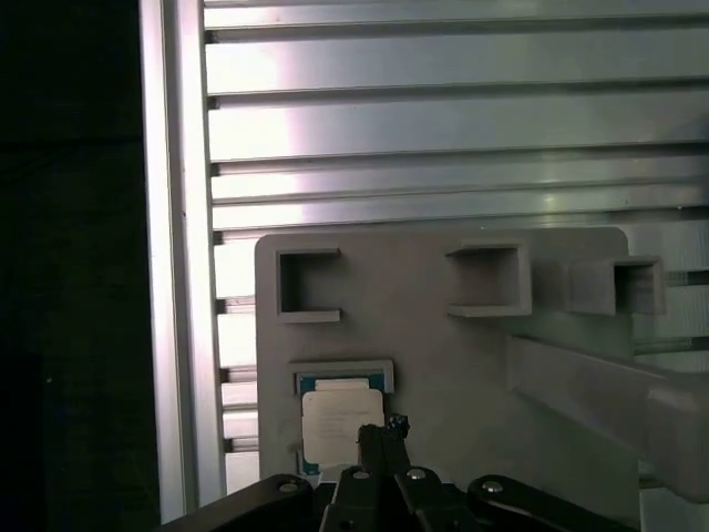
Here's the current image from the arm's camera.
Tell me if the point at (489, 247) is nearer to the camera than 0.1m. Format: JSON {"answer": false}
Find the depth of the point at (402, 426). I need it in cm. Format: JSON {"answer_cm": 16.6}
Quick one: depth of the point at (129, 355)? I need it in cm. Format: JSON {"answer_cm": 106.4}
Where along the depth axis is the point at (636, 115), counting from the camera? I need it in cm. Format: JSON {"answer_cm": 26.5}
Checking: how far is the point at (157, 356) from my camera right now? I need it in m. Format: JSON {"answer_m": 0.250}
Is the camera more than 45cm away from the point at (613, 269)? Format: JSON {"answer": false}
